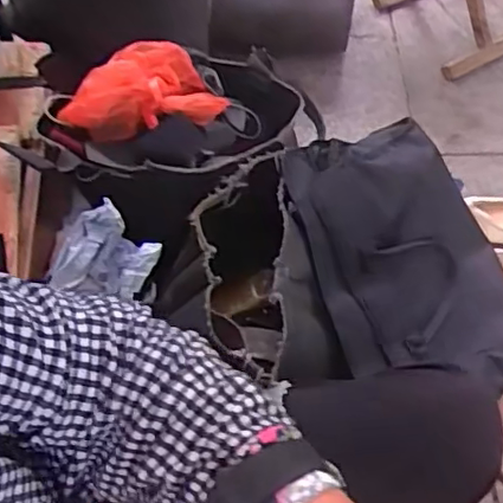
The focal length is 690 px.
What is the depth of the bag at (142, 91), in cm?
88.3
